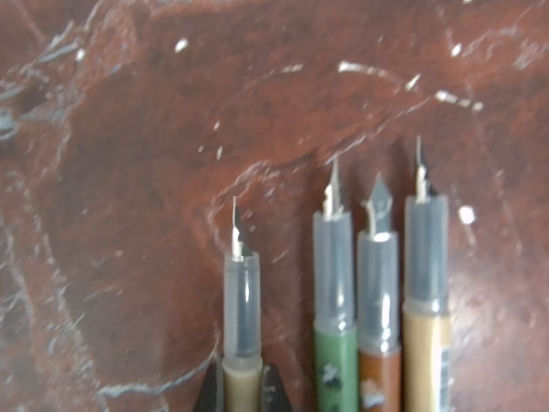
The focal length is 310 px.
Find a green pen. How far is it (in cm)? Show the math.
Pixel: (336, 361)
Opposite edges: (313, 322), (354, 321)
Size in pixels = sqrt((354 - 313)**2 + (322 - 321)**2) = 41 px
Real size ~ 1.1 cm
Depth = focal length * real size / size in pixels = 310 * 1.1 / 41 = 8.3 cm
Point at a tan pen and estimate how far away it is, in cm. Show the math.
Pixel: (425, 337)
Opposite edges: (402, 310), (449, 310)
Size in pixels = 449 - 402 = 47 px
Real size ~ 1.3 cm
Depth = focal length * real size / size in pixels = 310 * 1.3 / 47 = 8.6 cm
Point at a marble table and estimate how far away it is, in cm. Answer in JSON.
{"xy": [42, 171], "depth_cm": 9.6}
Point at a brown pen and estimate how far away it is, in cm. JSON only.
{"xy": [380, 361], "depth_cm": 8.7}
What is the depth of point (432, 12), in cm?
9.0
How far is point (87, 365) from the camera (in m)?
0.100
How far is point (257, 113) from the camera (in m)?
0.093
